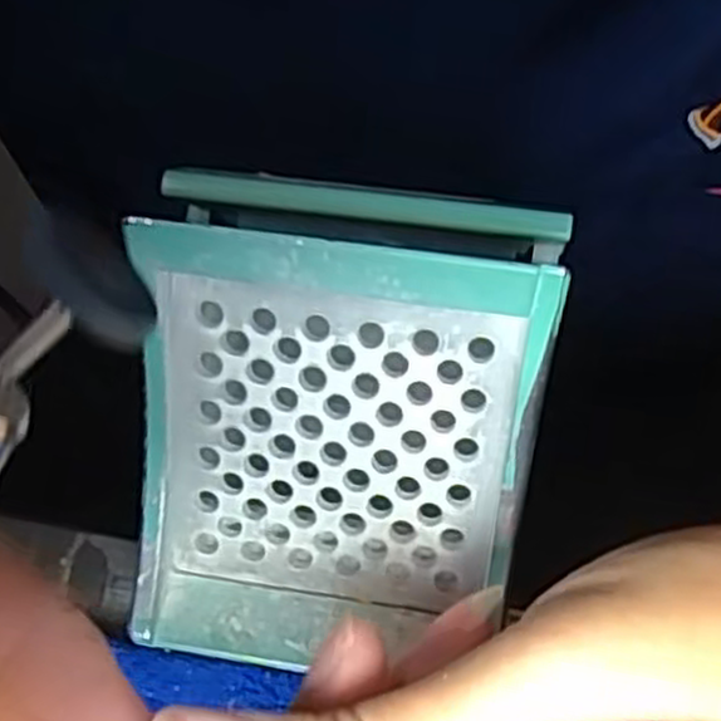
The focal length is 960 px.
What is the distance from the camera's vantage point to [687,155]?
0.264m

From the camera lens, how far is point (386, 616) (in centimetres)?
19.4

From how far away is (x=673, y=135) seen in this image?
0.842ft

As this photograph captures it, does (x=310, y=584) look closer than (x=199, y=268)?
No

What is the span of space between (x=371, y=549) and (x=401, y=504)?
0.49 inches

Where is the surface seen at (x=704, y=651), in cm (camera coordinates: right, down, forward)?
(4.2, 3.5, 11.4)

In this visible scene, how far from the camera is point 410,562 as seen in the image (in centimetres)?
19.2

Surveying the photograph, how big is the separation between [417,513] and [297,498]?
24mm

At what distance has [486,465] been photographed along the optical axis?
0.181 meters

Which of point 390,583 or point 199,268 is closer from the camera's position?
point 199,268

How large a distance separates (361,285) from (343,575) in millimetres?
65

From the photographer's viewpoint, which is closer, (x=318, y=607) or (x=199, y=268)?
(x=199, y=268)

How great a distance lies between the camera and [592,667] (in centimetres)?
11.4

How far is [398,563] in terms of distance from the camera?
0.630 ft

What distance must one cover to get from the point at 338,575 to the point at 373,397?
4.1cm

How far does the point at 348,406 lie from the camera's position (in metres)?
0.182

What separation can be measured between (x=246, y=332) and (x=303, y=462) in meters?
0.028

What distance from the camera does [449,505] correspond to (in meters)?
0.186

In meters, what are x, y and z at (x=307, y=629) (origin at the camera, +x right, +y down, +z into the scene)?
(-0.011, 0.055, 0.193)

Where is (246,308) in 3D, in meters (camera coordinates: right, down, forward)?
(-0.021, -0.009, 0.177)

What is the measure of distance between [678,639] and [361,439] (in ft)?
0.265
